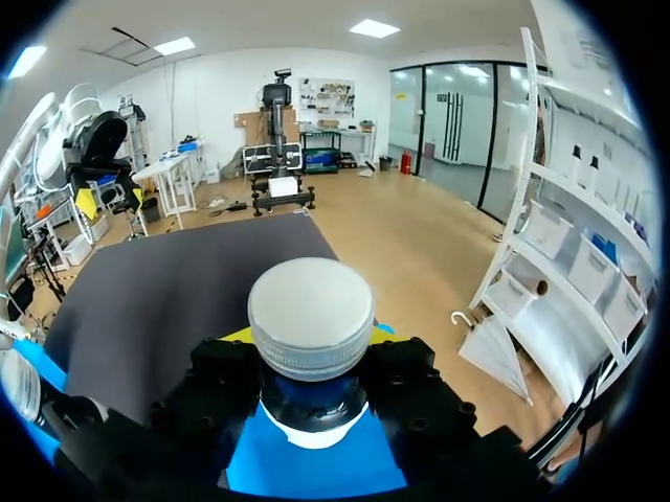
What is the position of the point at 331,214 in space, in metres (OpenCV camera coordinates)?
(0.092, -0.313, 2.318)

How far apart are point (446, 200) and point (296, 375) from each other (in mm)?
3351

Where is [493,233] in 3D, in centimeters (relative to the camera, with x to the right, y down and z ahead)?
(203.2, -13.0, 205.7)

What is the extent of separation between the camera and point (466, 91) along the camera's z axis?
213.9cm

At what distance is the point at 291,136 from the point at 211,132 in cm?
148.0

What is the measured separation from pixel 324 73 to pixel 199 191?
9.957 feet

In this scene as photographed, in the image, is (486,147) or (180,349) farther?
(486,147)

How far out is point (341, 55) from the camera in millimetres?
3024

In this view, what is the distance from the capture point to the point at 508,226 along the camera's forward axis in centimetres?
87.2

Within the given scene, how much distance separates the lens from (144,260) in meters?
0.386

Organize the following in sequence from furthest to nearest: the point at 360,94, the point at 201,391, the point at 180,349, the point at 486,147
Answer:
the point at 360,94 > the point at 486,147 > the point at 180,349 > the point at 201,391

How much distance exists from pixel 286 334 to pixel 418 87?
446.1cm

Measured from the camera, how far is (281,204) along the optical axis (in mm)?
2308

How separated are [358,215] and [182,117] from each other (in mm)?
3463

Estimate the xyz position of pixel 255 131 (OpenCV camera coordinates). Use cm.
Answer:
(-110.6, -189.0, 322.4)

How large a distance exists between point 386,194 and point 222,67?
351.1 cm

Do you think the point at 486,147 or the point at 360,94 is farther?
the point at 360,94

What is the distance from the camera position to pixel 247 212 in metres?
2.350

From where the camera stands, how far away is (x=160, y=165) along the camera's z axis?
163.8cm

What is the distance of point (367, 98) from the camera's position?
3.652 m

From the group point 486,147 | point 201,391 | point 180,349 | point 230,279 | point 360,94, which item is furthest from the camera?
point 360,94

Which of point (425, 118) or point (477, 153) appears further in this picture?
point (425, 118)

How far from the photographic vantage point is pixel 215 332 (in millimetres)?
267
